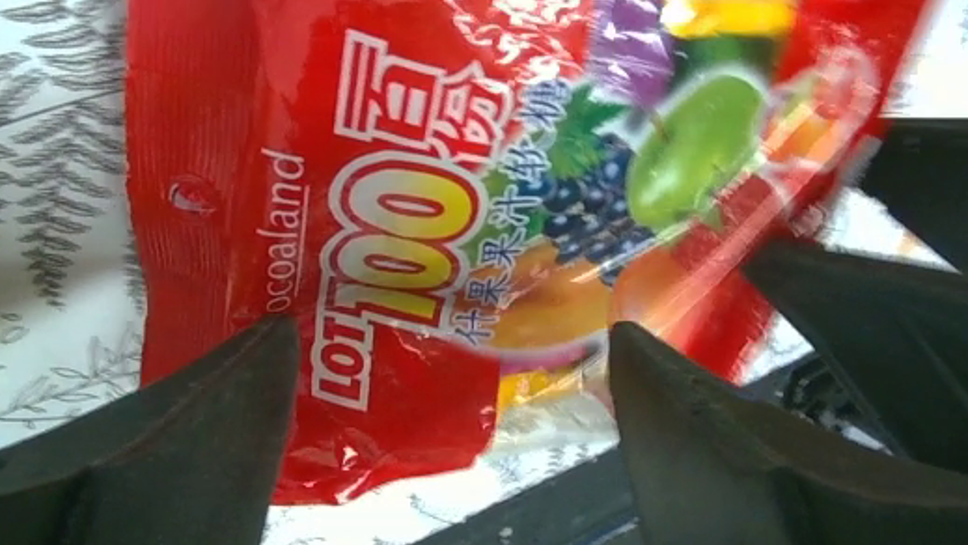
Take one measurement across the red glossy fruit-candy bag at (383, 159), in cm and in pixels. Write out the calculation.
Real size ≈ 15.8 cm
Opposite edges: (129, 159), (849, 159)
Apparent size = 849 − 129 = 720 px
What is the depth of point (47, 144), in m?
0.142
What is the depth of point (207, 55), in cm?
12.9
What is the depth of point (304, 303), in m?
0.141
